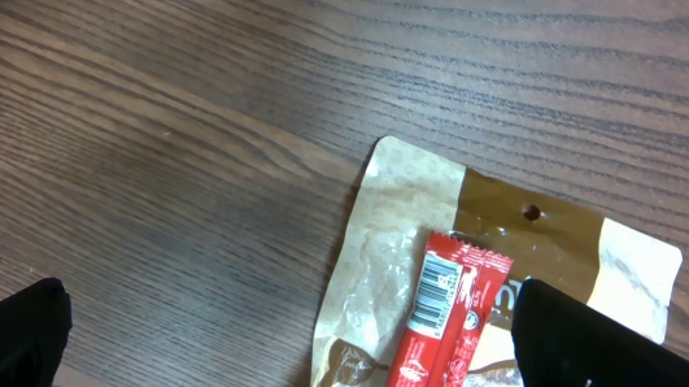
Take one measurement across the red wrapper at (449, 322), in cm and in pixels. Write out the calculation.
Real span: about 2.9 cm
Opposite edges: (412, 309), (479, 333)
Apparent span = sqrt((479 - 412)^2 + (333 - 309)^2) = 71 px
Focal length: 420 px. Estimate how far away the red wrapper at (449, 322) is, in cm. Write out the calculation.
Distance = focal length * real span / apparent span = 420 * 2.9 / 71 = 17.2 cm
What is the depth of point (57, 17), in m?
0.201
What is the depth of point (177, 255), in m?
0.211
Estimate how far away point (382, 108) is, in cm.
19.7
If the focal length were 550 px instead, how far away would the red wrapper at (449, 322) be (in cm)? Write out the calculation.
Distance = focal length * real span / apparent span = 550 * 2.9 / 71 = 22.5 cm
